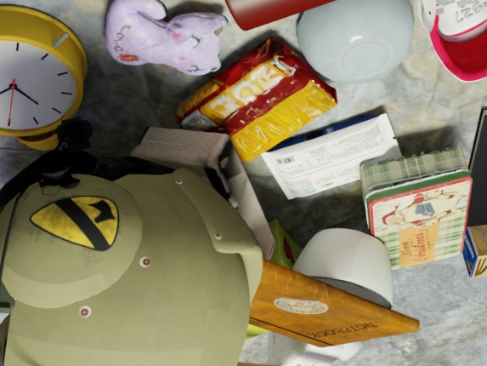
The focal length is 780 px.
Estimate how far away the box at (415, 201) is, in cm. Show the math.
Opposite edges: (364, 202), (471, 183)
Real size ≈ 12.3 cm
Size in pixels = sqrt((471 - 364)^2 + (202 - 183)^2) = 109 px
Distance = focal length * real size / size in pixels = 780 * 12.3 / 109 = 88.0 cm
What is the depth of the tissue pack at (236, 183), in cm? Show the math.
Opposite edges: (142, 137), (274, 239)
Real size ≈ 16.4 cm
Size in pixels = sqrt((274 - 142)^2 + (239 - 137)^2) = 167 px
Distance = focal length * real size / size in pixels = 780 * 16.4 / 167 = 76.6 cm
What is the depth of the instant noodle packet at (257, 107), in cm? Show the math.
Opposite edges: (182, 127), (292, 48)
Real size ≈ 12.7 cm
Size in pixels = sqrt((292 - 182)^2 + (127 - 48)^2) = 135 px
Distance = focal length * real size / size in pixels = 780 * 12.7 / 135 = 73.4 cm
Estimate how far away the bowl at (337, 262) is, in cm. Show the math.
Opposite edges: (299, 254), (393, 291)
Real size ≈ 11.3 cm
Size in pixels = sqrt((393 - 299)^2 + (291 - 254)^2) = 101 px
Distance = focal length * real size / size in pixels = 780 * 11.3 / 101 = 87.3 cm
